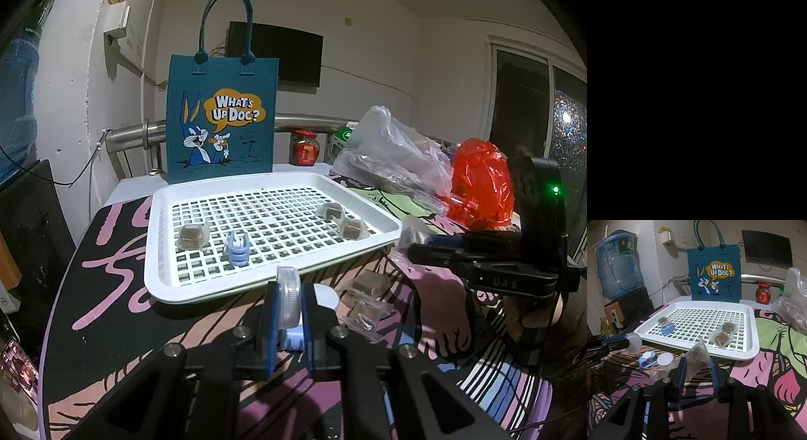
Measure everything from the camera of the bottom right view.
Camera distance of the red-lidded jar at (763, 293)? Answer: Around 41.2 centimetres.
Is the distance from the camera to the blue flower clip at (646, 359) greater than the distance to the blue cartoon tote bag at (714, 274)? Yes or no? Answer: No.
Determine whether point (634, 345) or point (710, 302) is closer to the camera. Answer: Point (634, 345).
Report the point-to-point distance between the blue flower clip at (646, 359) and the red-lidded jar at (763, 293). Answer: Around 53.9 centimetres.
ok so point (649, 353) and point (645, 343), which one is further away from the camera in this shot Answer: Point (645, 343).
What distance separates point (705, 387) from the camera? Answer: Around 14.9 centimetres.
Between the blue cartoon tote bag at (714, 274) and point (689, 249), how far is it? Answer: Around 18.4 centimetres.
